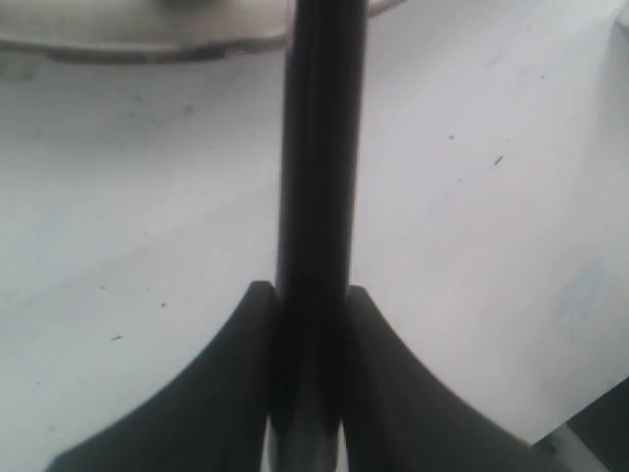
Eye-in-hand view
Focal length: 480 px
<question>Of the spot at [521, 308] and the spot at [166, 333], is the latter farther from the camera? Write 1 for yes and 0 for no.</question>
<answer>0</answer>
<question>What distance separates the spot at [199, 128] from the camera? Answer in a sentence.</question>
<answer>Measured from the camera, the spot at [199, 128] is 0.132 m away.</answer>
<question>Could you figure out which of the spot at [558, 410] and the spot at [529, 176] is farther away? Answer in a sentence.</question>
<answer>Checking the spot at [558, 410] against the spot at [529, 176], the farther from the camera turns out to be the spot at [558, 410].</answer>
<question>What's the distance to the spot at [592, 136] from the camera position? Answer in a sentence.</question>
<answer>The distance between the lens and the spot at [592, 136] is 0.226 m.</answer>
<question>Could you tell me how far apart the spot at [521, 308] and the spot at [558, 410] really are? Answer in a sentence.</question>
<answer>The spot at [558, 410] lies at a distance from the spot at [521, 308] of about 0.219 m.</answer>
<question>Between the spot at [529, 176] and the spot at [199, 128], what's the distance? Answer in a sentence.</question>
<answer>Going straight from the spot at [529, 176] to the spot at [199, 128] covers 0.156 m.</answer>
<question>If I'm looking through this camera, how far away is the spot at [580, 198]? Answer in a sentence.</question>
<answer>From the lens, the spot at [580, 198] is about 0.253 m away.</answer>
